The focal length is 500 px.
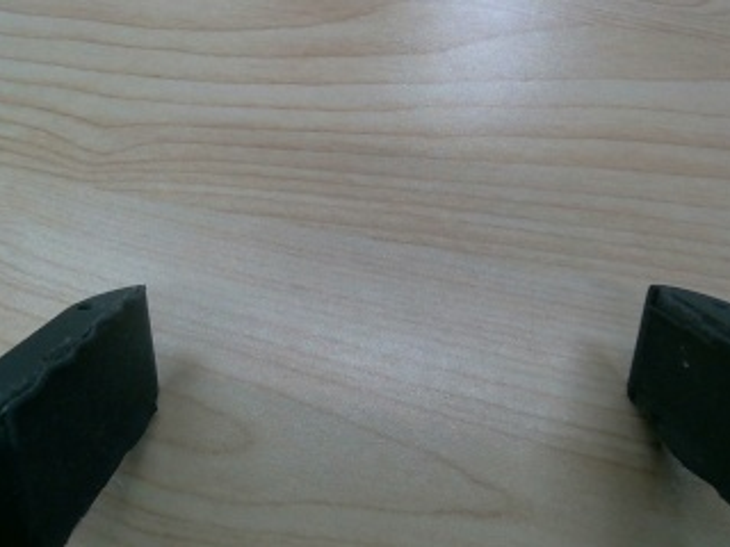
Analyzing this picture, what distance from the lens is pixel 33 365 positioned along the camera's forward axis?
60mm

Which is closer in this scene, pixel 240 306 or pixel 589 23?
pixel 240 306

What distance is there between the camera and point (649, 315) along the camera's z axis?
0.265 feet

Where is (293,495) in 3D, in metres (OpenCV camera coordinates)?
(-0.013, 0.040, 0.089)

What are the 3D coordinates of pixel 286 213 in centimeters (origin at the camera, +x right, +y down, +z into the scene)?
(-1.8, -1.4, 11.6)

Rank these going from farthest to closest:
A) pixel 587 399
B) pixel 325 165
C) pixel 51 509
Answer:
pixel 325 165, pixel 587 399, pixel 51 509

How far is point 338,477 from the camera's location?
9.1cm

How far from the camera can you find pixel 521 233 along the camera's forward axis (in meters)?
0.115

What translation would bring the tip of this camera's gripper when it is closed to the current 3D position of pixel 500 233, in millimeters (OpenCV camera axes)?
(26, -16, 2)

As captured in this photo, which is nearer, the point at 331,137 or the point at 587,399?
the point at 587,399

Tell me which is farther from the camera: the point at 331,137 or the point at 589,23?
the point at 589,23

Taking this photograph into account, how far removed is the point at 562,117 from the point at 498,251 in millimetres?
46

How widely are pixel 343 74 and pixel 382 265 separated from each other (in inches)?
2.37

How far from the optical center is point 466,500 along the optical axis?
9.0 cm

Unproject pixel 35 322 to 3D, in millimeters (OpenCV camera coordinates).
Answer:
(-70, 10, 102)

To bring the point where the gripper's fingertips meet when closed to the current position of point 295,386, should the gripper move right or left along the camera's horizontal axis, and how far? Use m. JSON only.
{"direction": "left", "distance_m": 0.019}

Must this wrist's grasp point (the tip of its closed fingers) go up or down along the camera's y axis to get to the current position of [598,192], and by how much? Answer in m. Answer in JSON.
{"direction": "up", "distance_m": 0.026}

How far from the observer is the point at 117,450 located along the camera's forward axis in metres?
0.074

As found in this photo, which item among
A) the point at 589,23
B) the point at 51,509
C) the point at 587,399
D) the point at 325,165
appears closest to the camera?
the point at 51,509

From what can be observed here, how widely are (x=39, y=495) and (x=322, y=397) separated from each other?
0.050 metres

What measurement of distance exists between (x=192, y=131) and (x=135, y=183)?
0.020 meters

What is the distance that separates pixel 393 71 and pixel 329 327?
7.7 centimetres

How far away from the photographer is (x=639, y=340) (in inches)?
3.29

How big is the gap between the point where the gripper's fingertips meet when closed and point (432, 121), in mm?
50

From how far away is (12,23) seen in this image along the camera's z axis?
0.471 ft

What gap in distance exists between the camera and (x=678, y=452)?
76 millimetres

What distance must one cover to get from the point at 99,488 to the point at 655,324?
8.8 centimetres
